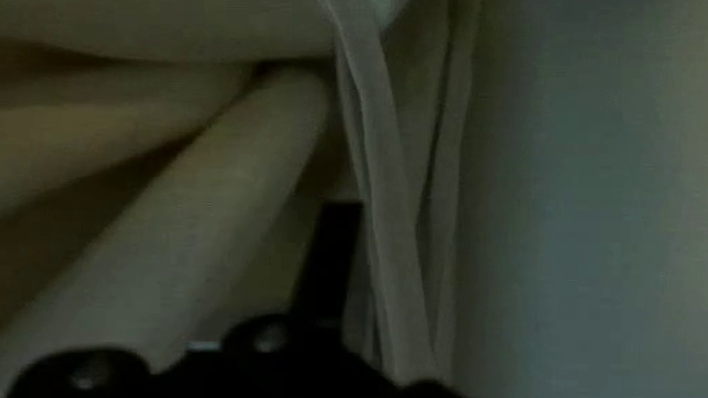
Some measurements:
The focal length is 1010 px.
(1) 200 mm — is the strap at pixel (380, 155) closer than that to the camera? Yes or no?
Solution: No.
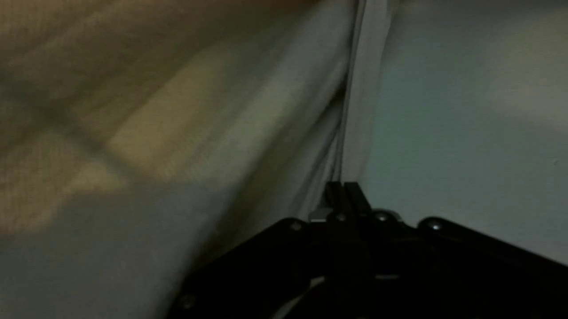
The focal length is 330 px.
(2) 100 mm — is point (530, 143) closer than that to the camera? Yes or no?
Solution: No.
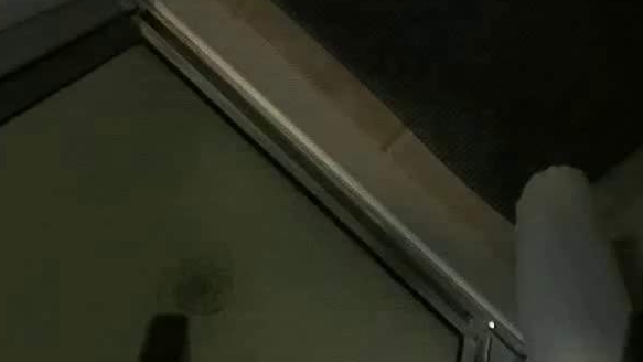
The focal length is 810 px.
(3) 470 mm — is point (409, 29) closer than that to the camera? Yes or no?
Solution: No.
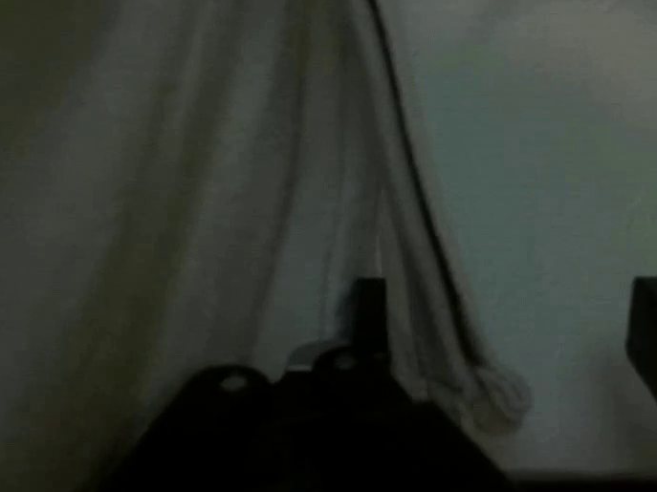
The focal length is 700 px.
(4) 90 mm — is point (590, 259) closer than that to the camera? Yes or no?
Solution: No.
